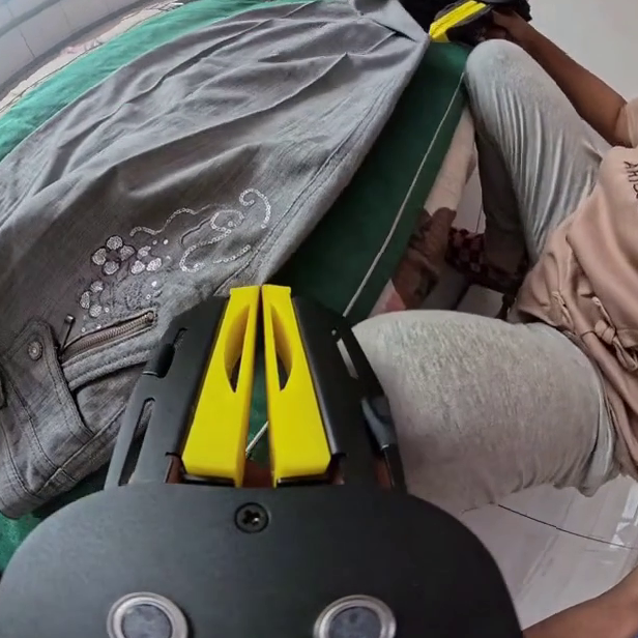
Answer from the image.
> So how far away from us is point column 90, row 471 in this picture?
16.2 centimeters
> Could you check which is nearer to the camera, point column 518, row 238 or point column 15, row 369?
Point column 15, row 369
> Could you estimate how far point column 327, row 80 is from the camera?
33.6 centimeters
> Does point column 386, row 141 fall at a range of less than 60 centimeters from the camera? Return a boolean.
True
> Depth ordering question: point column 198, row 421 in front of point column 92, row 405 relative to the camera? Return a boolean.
True
